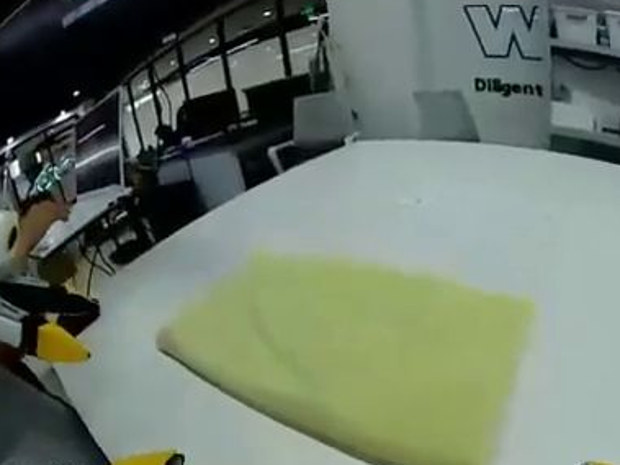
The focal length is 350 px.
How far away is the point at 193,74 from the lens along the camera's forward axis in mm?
4540

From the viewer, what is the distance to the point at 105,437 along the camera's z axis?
0.835ft

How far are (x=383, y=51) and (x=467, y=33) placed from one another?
669 mm

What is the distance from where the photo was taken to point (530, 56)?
6.450ft

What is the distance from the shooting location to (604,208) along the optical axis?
18.51 inches

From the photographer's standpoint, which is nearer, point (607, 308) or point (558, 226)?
point (607, 308)

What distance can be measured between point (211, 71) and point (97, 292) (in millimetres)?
4572

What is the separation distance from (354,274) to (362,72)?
2.522m

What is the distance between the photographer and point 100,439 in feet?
0.829

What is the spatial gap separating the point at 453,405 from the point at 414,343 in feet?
0.255

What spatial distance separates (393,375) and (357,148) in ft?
3.328

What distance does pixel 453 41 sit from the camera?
2.262 m

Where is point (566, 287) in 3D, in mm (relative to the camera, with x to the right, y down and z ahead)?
(283, 49, 304)

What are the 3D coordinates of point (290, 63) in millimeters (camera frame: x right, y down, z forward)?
(-296, -1982, 3684)

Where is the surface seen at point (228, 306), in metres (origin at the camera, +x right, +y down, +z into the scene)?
(-0.103, 0.088, 0.413)

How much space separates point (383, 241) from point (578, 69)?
2540 millimetres

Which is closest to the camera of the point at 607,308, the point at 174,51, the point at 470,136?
the point at 607,308

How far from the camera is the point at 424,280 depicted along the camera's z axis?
0.370m

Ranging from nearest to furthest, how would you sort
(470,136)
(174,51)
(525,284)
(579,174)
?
(525,284), (579,174), (470,136), (174,51)

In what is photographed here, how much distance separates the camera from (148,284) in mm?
541

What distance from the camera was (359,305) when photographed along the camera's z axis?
35.6 cm

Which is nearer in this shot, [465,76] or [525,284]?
[525,284]

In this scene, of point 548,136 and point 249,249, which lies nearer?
point 249,249
